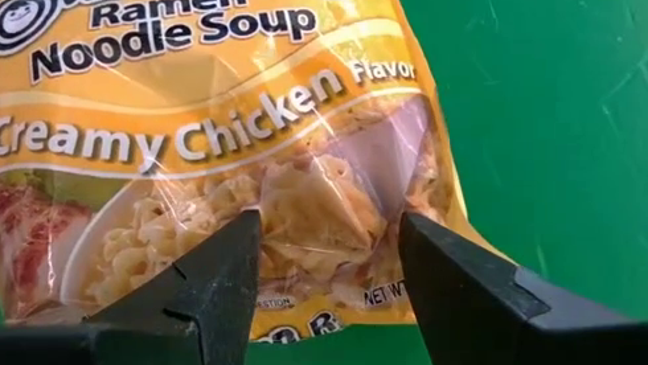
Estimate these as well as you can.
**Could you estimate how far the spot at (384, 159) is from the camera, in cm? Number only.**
10.1

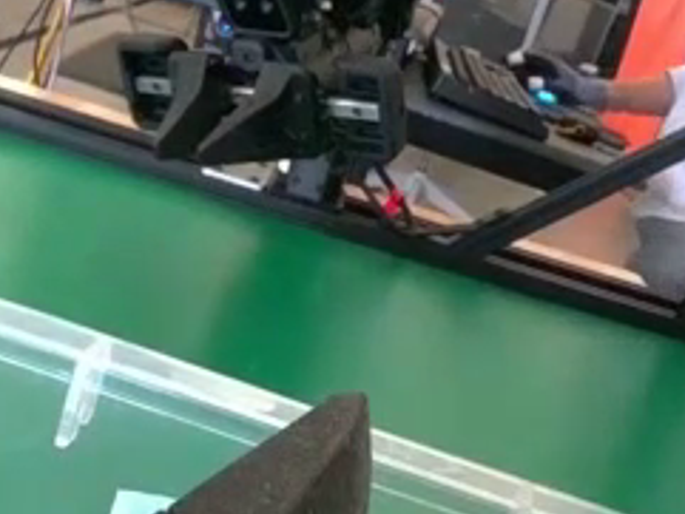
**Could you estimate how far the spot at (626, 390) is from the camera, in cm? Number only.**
63.9

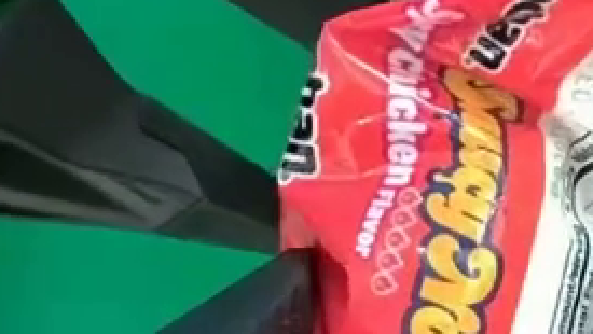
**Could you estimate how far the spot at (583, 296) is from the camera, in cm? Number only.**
9.0

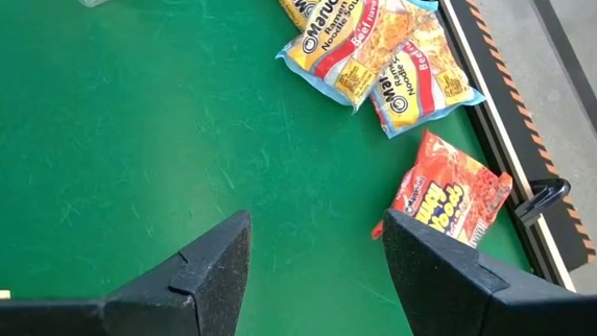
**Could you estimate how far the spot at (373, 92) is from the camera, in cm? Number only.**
40.1

